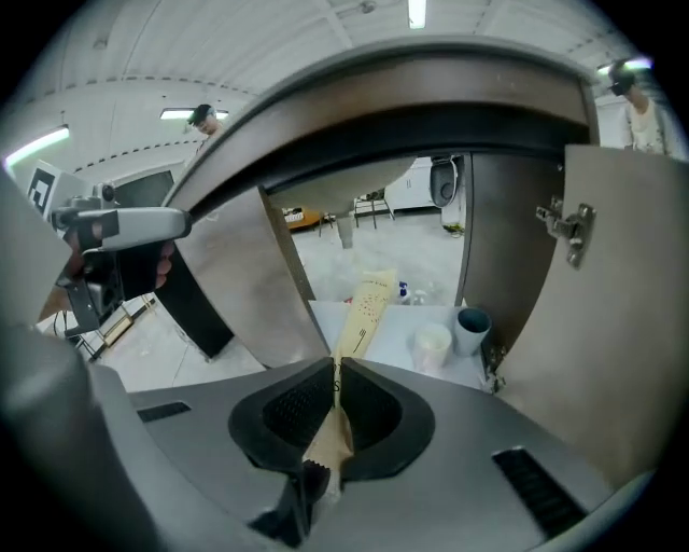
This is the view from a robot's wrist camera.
The white cup at 430,348 lies at roughly 30.8 cm from the camera.
Judging by eye, the spot at 457,340 is 32.2 cm from the camera.
Comparing how far the spot at 474,167 and the spot at 198,342 are from the camera, the nearer is the spot at 474,167.
From where the picture was taken, the spot at 475,313 is about 31.7 cm away.
The depth at the spot at 403,341 is 42.1 cm.
